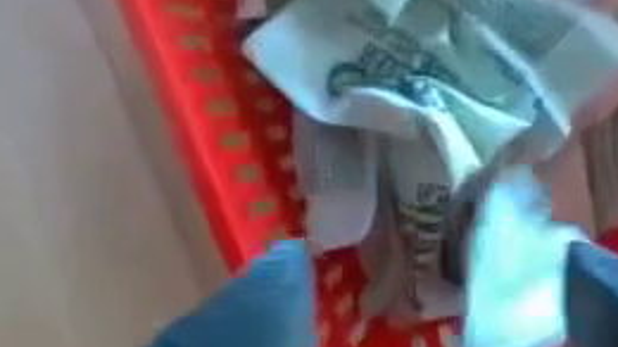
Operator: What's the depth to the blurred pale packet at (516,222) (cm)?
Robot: 15.3
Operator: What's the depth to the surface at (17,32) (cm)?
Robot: 20.0
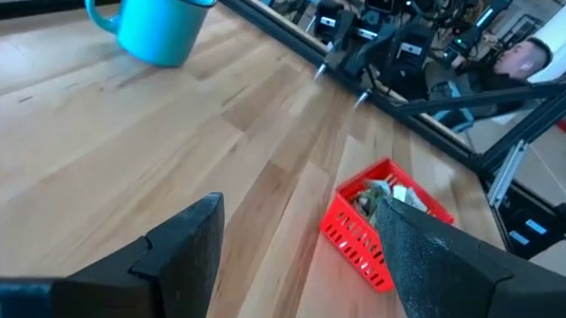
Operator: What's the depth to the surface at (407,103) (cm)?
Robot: 74.4
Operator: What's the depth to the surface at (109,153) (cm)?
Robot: 30.4
